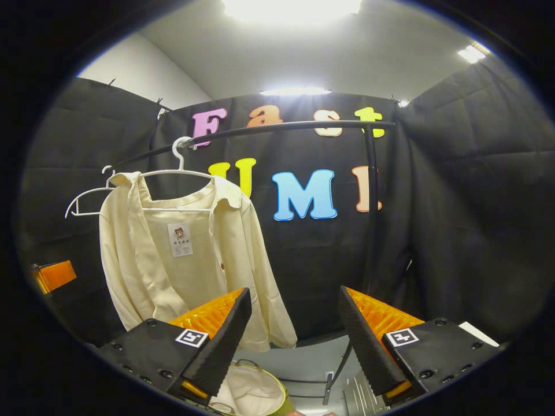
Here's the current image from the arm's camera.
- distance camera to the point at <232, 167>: 987mm
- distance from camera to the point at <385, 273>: 930mm
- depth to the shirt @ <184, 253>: 369mm
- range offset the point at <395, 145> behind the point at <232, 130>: 590mm
